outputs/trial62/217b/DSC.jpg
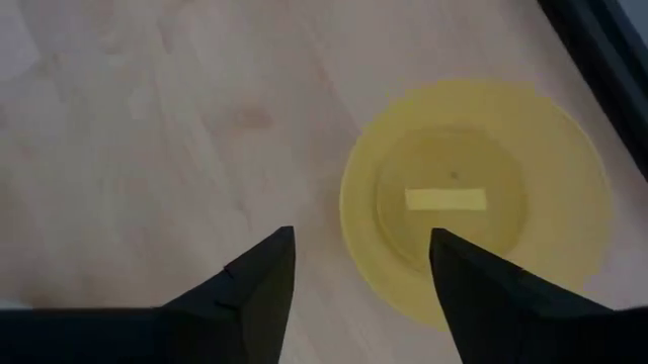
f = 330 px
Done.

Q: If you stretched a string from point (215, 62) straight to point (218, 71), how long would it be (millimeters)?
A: 7mm.
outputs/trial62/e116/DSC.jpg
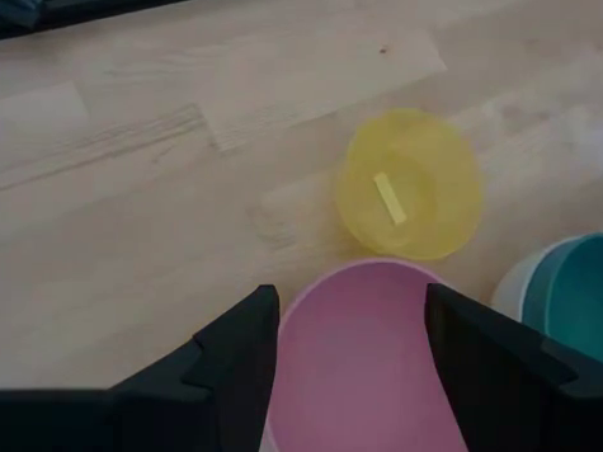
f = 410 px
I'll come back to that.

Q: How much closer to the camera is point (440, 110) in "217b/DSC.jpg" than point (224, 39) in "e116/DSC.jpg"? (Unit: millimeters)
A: 140mm.
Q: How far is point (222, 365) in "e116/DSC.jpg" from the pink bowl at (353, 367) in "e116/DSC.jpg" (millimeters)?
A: 266mm.
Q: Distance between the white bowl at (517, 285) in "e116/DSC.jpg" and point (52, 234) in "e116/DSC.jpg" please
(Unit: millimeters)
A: 336mm.
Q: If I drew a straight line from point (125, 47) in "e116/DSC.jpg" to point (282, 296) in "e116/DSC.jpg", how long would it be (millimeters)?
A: 219mm.
